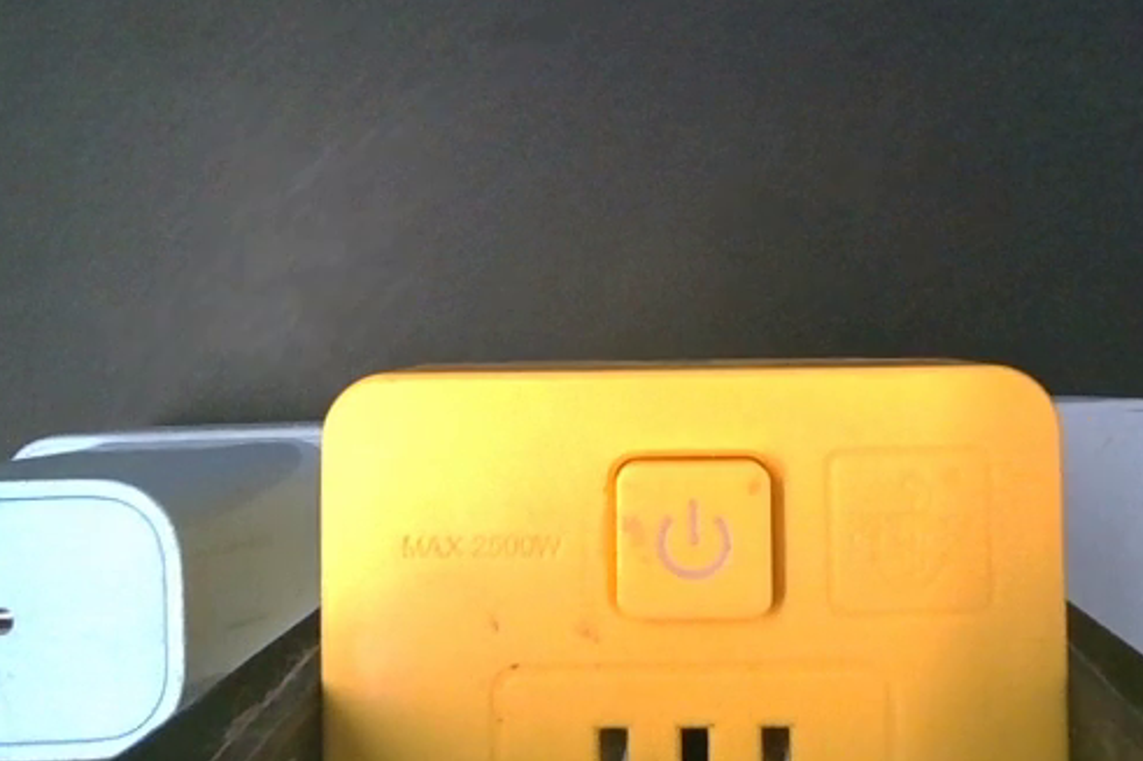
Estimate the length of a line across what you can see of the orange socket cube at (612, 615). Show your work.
True size ≈ 6.0 cm
Edge pixels: (324, 615), (1065, 615)
Size in the image = 1065 - 324 = 741 px
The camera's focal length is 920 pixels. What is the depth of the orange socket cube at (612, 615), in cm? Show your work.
Distance from the camera = focal length × true size / size in the image = 920 × 6.0 / 741 = 7.4 cm
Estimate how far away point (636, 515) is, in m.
0.073
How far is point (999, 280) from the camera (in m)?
0.156
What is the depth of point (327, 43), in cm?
16.0
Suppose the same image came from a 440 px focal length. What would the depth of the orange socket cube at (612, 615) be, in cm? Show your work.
Distance from the camera = focal length × true size / size in the image = 440 × 6.0 / 741 = 3.6 cm
